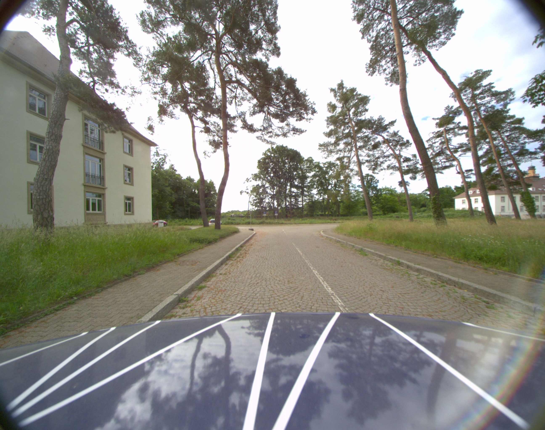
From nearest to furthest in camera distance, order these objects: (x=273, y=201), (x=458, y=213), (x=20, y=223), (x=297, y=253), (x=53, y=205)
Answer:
(x=297, y=253)
(x=20, y=223)
(x=53, y=205)
(x=458, y=213)
(x=273, y=201)

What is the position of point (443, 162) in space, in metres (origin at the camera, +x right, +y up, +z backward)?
(32.79, 10.54, -36.83)

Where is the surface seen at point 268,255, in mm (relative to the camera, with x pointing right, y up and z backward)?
(-237, -1732, -8579)

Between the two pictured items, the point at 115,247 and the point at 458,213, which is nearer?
the point at 115,247

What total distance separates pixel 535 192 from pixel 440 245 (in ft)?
389

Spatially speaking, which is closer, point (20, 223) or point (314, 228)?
point (20, 223)

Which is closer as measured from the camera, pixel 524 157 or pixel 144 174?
pixel 144 174

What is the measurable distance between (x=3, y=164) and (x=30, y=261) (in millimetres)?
13991

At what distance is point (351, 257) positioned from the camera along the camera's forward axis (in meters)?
8.21

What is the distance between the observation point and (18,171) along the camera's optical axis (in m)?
12.6

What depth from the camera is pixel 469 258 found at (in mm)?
5727

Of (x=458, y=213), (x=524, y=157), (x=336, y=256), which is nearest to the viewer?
(x=336, y=256)

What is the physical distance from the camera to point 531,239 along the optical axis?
22.4 feet

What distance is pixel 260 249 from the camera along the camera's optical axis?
402 inches

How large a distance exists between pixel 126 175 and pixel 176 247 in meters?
19.8

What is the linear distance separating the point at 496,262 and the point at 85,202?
84.6ft

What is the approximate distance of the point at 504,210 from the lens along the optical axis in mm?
75691

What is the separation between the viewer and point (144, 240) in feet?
21.5

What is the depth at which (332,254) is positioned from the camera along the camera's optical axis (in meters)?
8.65

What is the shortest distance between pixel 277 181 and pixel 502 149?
54.8m

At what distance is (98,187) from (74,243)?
17.9 m

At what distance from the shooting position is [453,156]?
3217 centimetres

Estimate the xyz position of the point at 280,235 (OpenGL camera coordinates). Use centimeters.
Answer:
(60, -165, -1746)
